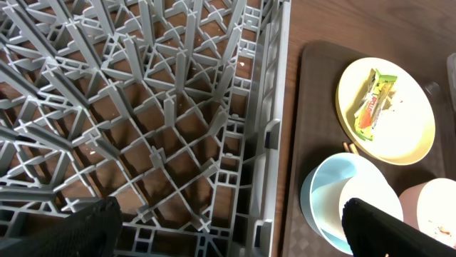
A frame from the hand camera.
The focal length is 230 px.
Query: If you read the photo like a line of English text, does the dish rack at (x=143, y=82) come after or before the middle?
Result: before
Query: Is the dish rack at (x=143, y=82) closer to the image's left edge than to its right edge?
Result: yes
